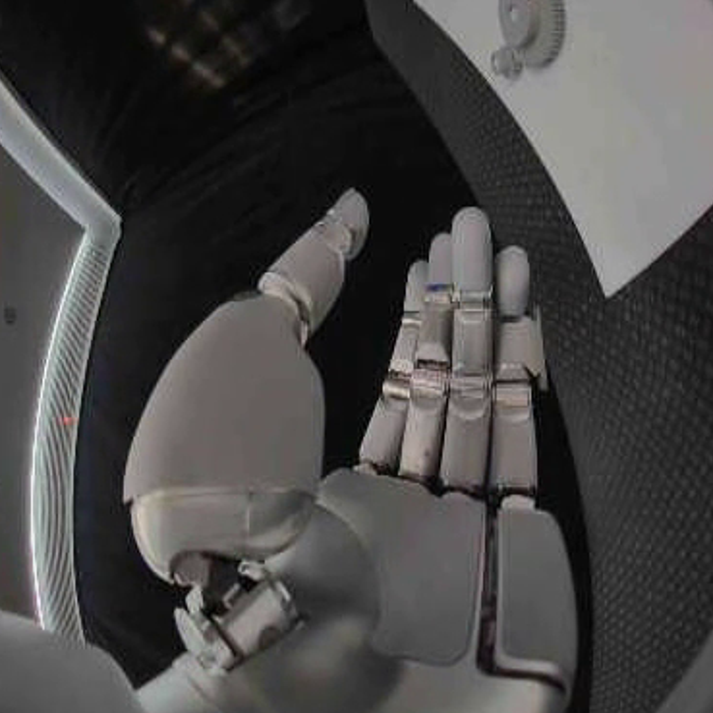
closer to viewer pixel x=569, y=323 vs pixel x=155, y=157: pixel x=569, y=323
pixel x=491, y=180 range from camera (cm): 25.0
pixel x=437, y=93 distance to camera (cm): 29.3
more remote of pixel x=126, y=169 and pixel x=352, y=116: pixel x=126, y=169
